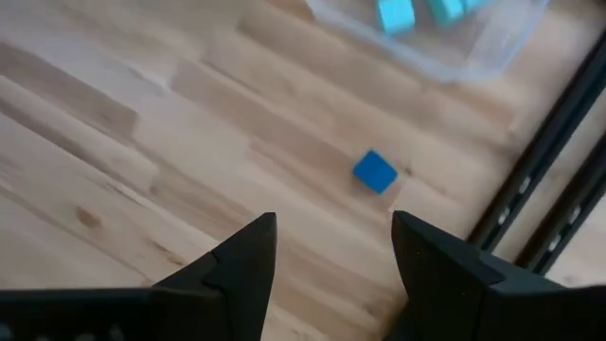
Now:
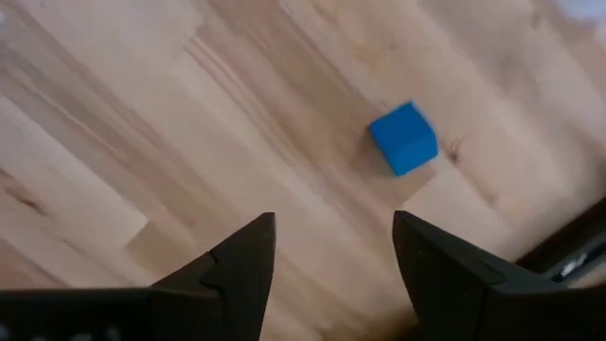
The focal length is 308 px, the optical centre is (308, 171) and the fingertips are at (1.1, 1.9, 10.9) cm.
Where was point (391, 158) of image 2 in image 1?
[370, 184]
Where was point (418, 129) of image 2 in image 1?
[379, 163]
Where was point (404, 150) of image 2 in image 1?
[374, 177]
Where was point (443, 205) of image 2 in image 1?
[413, 202]
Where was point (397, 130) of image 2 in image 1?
[367, 167]
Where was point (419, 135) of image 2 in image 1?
[380, 167]
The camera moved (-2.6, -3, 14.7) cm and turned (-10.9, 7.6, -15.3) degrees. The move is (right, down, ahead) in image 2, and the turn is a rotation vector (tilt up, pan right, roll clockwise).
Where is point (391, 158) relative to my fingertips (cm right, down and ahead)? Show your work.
In image 1: (370, 184)
Lens distortion: small
Without the rotation = (370, 184) rotated by (10.9, -7.6, 15.3) degrees = (331, 136)
Parallax in x = 331 - 391 = -60 px
Pixels from centre = 331 - 308 = 23 px
Depth = (focal length * move right - pixels from centre * move ahead) / parallax = (308 * (-2.6) - 23 * 14.7) / (-60) = (-800.8 - 338.1) / (-60) = -1138.9 / (-60) = 19.0 cm
Right of the camera = (x - centre x) * depth / focal length = (391 - 308) * 19.0 / 308 = 5.1 cm
Down from the camera = (y - centre y) * depth / focal length = (158 - 171) * 19.0 / 308 = -0.8 cm
Offset = (right, down, depth) - fingertips = (5.1, -0.8, 19.0) - (1.1, 1.9, 10.9) = (4.0, -2.7, 8.1) cm
Between the fingers? no
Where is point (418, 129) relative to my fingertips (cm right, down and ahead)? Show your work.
In image 1: (379, 163)
Lens distortion: small
Without the rotation = (379, 163) rotated by (10.9, -7.6, 15.3) degrees = (346, 119)
Parallax in x = 346 - 418 = -72 px
Pixels from centre = 346 - 308 = 38 px
Depth = (focal length * move right - pixels from centre * move ahead) / parallax = (308 * (-2.6) - 38 * 14.7) / (-72) = (-800.8 - 558.6) / (-72) = -1359.4 / (-72) = 18.9 cm
Right of the camera = (x - centre x) * depth / focal length = (418 - 308) * 18.9 / 308 = 6.8 cm
Down from the camera = (y - centre y) * depth / focal length = (129 - 171) * 18.9 / 308 = -2.6 cm
Offset = (right, down, depth) - fingertips = (6.8, -2.6, 18.9) - (1.1, 1.9, 10.9) = (5.7, -4.5, 8.0) cm
Between the fingers? no
